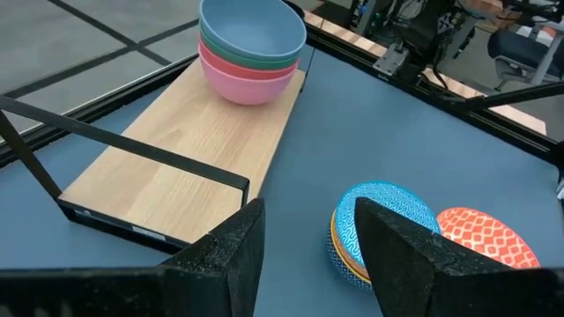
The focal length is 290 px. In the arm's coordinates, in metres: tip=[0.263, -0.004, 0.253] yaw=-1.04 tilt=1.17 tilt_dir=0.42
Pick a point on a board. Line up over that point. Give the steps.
Board: at (176, 141)
Spot straight below the gripper: below the picture
Gap right in the picture ≈ -0.111 m
Gap up in the picture ≈ 0.232 m
Picture right, in the arm's axes = (cos(yaw), sin(yaw)) = (cos(-1.04), sin(-1.04)) = (0.506, -0.862)
Picture up, in the arm's axes = (-sin(yaw), cos(yaw)) = (0.862, 0.506)
Move = gap right × picture right + gap up × picture up = -0.111 × (0.506, -0.862) + 0.232 × (0.862, 0.506) = (0.144, 0.213) m
Target = tip + move = (0.263, -0.004) + (0.144, 0.213) = (0.407, 0.209) m
Length of the move = √(0.144² + 0.213²) = 0.257 m
Already lined up (within 0.02 m)? 0.257 ≥ 0.02, so no
